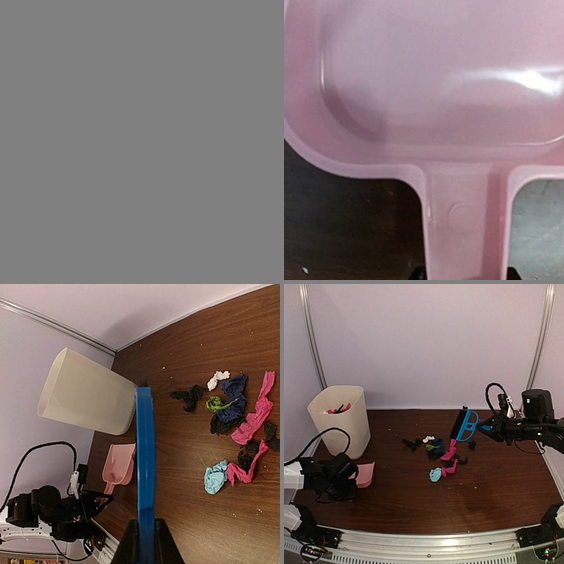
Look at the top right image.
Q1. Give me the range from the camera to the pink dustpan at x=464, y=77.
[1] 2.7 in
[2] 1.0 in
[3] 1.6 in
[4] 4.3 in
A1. [4]

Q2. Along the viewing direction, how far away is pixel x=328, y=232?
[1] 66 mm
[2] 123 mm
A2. [2]

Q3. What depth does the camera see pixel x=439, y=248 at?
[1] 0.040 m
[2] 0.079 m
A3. [2]

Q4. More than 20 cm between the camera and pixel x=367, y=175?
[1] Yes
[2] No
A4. [2]

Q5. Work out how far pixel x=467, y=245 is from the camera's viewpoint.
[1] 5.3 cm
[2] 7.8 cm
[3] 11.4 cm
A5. [2]

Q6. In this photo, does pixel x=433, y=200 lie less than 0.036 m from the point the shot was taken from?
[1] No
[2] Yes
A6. [1]

